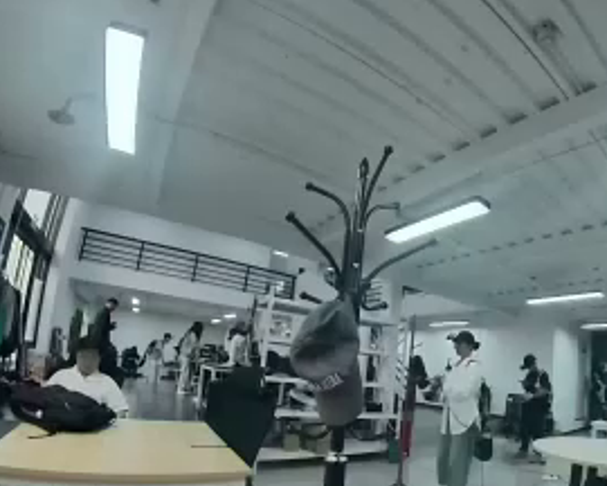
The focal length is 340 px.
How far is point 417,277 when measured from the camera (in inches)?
191.32

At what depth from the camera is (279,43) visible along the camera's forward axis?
193.3 cm

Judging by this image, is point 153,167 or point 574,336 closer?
point 153,167

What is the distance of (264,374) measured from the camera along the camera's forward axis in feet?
5.555

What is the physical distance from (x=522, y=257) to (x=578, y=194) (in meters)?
1.562

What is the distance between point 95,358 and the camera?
2204 millimetres

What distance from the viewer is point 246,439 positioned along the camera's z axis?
1.495m

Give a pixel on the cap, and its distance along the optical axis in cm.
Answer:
(327, 345), 69.6 cm

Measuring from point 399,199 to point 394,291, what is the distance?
2102 millimetres

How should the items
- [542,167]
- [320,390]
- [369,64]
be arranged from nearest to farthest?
[320,390] < [369,64] < [542,167]

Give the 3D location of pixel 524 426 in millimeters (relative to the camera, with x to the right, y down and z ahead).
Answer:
(2988, 2411, 3466)

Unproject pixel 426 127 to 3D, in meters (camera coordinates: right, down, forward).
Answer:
(0.821, -0.847, 2.314)

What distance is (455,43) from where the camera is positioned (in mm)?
1658

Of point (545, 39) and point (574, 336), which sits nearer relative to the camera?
point (545, 39)

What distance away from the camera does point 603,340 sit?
408.2 cm

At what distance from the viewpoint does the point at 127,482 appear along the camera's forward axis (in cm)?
93.6

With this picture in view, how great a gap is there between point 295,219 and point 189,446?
1.242 meters

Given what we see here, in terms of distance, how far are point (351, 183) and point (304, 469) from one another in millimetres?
2952
